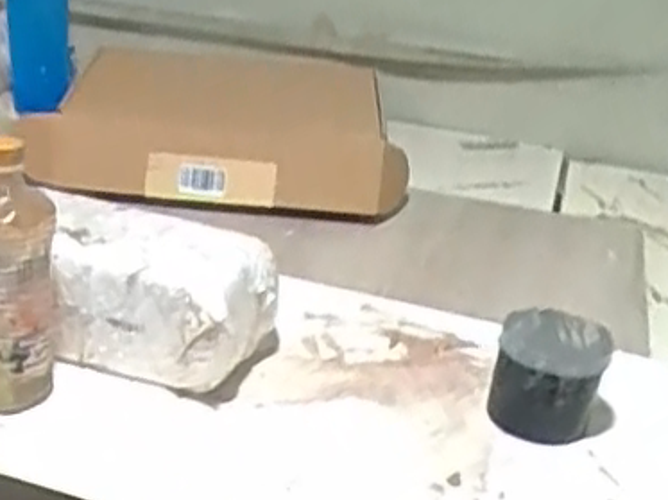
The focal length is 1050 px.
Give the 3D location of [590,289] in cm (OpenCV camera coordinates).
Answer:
(25.2, 4.1, 107.9)

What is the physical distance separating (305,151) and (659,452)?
514 mm

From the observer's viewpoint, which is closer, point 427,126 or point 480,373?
point 480,373

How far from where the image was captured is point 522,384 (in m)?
0.806

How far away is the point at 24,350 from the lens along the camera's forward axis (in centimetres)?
75.1

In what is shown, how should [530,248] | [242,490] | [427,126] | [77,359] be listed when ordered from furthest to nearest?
[427,126] → [530,248] → [77,359] → [242,490]

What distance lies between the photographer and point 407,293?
1.072 meters

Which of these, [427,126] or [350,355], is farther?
[427,126]

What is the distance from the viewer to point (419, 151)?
1.432m

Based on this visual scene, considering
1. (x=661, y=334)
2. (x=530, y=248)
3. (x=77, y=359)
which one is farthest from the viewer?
(x=530, y=248)

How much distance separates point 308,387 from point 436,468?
0.142 metres

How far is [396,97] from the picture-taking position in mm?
1411

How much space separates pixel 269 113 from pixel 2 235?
53.8cm

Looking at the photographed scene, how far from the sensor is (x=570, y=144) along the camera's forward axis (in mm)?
1536

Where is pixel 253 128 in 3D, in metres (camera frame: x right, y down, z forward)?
(-0.092, -0.137, 1.197)

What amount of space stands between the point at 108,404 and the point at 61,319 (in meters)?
0.080

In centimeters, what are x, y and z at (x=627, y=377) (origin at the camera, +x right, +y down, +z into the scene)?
(25.4, 11.2, 94.5)

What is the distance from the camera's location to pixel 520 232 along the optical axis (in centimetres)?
116.5

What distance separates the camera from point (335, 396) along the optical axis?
85.9 centimetres

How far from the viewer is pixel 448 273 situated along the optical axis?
3.567 ft

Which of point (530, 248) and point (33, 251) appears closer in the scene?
point (33, 251)

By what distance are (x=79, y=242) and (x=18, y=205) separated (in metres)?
0.090

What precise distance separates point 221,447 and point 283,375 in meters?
0.118
